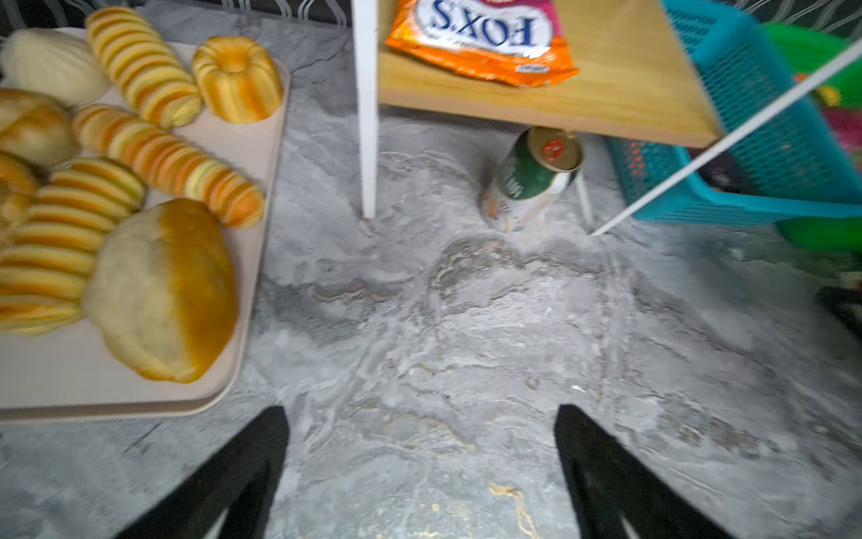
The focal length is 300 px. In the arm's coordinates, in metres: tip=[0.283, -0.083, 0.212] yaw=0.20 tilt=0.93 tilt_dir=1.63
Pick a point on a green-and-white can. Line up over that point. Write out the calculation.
Green-and-white can: at (531, 178)
Where the gripper would land: (377, 414)
Gap right in the image ≈ 0.121 m
Gap up in the image ≈ 0.181 m
Image right, in the arm's axes = (cos(yaw), sin(yaw)) = (cos(0.20), sin(0.20)) = (0.980, 0.199)
Image up, in the arm's axes = (-sin(yaw), cos(yaw)) = (-0.199, 0.980)
Move = gap right × image right + gap up × image up = 0.121 × (0.980, 0.199) + 0.181 × (-0.199, 0.980) = (0.083, 0.201) m
Goal = tip + move = (0.283, -0.083) + (0.083, 0.201) = (0.366, 0.118) m
Distance to move = √(0.083² + 0.201²) = 0.217 m
Lined up before moving (within 0.02 m)? 0.217 ≥ 0.02, so no
